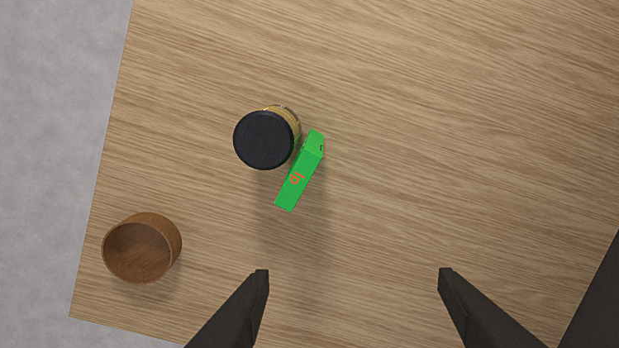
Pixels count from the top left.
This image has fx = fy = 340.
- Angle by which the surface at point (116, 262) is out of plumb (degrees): 2
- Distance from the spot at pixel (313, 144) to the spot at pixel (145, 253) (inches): 13.1
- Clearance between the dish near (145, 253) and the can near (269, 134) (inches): 7.1
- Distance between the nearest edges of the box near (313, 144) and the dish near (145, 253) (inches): 7.5
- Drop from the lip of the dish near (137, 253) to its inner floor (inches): 1.3
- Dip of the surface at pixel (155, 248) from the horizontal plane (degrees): 0
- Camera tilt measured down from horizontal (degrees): 75
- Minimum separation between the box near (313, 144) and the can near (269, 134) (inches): 0.3
